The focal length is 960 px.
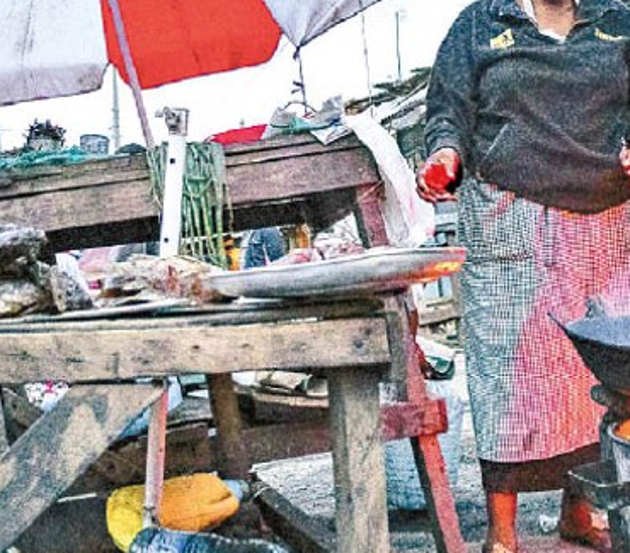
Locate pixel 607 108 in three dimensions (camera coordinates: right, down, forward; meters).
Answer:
(1.02, -0.59, 3.31)

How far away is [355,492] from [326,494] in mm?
2766

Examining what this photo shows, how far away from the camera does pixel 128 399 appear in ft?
6.63

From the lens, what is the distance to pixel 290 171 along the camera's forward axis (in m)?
3.66

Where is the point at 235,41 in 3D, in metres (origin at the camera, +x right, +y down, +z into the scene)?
(-0.46, -1.36, 5.53)

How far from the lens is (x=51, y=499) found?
2.00 metres

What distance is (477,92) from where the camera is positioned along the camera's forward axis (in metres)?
3.39

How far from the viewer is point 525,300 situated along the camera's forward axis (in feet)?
10.9

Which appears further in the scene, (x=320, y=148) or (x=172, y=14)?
(x=172, y=14)

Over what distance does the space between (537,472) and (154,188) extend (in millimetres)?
1726

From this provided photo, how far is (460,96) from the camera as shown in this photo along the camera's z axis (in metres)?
3.37

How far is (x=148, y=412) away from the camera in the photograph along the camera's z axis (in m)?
3.17

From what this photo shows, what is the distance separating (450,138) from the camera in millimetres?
3267

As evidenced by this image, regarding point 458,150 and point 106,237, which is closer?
point 458,150

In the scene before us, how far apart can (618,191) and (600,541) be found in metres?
1.28

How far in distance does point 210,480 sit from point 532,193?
144 cm

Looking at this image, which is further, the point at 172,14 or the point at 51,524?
the point at 172,14

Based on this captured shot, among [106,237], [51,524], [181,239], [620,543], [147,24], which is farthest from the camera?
[147,24]

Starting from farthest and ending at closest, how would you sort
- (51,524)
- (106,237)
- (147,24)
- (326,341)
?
(147,24) > (106,237) > (51,524) > (326,341)

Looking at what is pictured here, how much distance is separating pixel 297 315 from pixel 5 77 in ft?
12.9

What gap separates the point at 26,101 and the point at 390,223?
2779mm

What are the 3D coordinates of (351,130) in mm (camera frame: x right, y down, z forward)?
(139, -555, 3615)

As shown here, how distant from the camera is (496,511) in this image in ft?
10.9
